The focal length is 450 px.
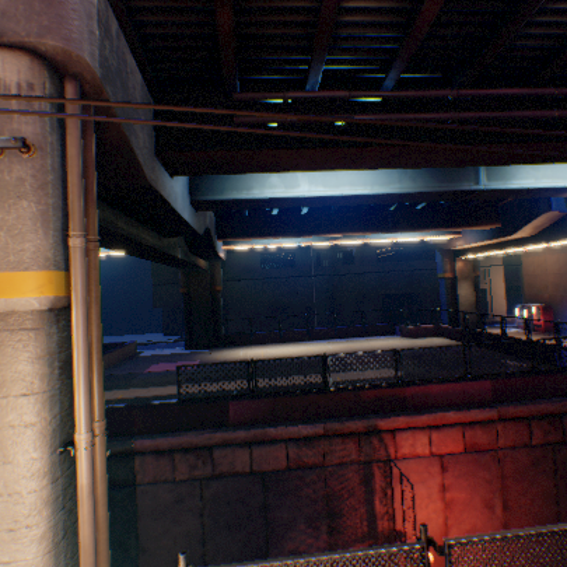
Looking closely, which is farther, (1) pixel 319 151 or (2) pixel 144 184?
(1) pixel 319 151

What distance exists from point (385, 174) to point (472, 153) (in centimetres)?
481

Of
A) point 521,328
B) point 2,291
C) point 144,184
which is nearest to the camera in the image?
point 2,291

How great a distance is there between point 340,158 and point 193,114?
145 inches

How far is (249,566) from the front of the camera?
4.11 metres

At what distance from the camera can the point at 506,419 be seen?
15.4m

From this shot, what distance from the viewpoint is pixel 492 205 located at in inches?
1086

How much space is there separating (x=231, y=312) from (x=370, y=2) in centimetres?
4116

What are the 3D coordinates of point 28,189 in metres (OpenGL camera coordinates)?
(-3.18, 1.19, -5.68)

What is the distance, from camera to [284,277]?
47818 millimetres

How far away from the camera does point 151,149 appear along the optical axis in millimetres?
9486

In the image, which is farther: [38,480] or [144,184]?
[144,184]

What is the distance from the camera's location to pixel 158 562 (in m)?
14.6

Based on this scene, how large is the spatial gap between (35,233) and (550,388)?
657 inches

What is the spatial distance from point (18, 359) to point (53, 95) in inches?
135

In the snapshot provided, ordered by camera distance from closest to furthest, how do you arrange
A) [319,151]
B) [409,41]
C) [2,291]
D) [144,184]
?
[2,291], [409,41], [144,184], [319,151]

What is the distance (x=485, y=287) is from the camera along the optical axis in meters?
49.6

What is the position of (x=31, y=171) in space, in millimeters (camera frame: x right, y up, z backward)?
(-3163, 1421, -5701)

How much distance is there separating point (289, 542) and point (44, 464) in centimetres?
1149

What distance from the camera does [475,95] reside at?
395 inches

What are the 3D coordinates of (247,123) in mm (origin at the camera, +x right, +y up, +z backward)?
(-780, 3506, -9693)

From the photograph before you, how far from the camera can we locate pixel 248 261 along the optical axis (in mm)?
47592
